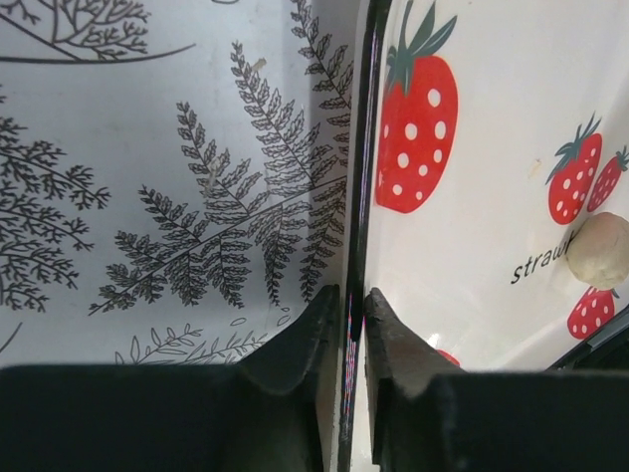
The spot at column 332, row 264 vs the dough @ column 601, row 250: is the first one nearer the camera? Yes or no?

Yes.

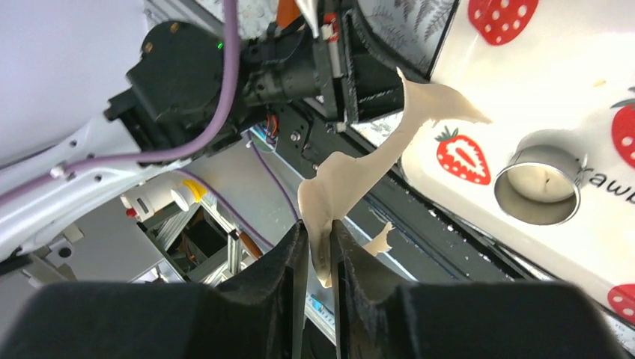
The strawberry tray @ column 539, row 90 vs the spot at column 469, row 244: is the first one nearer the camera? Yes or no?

Yes.

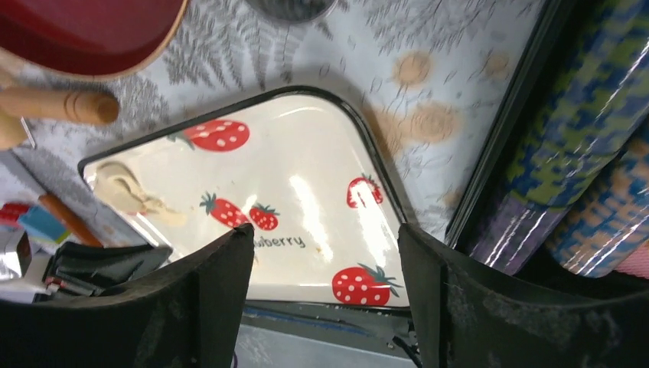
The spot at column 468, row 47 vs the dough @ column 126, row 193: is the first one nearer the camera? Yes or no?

Yes.

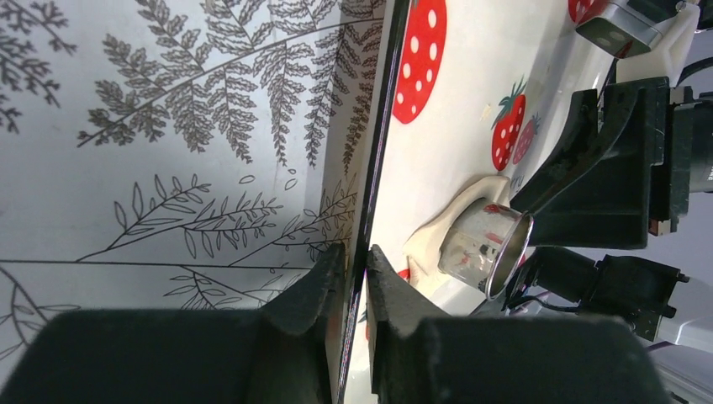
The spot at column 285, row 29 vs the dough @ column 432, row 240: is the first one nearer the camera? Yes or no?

Yes.

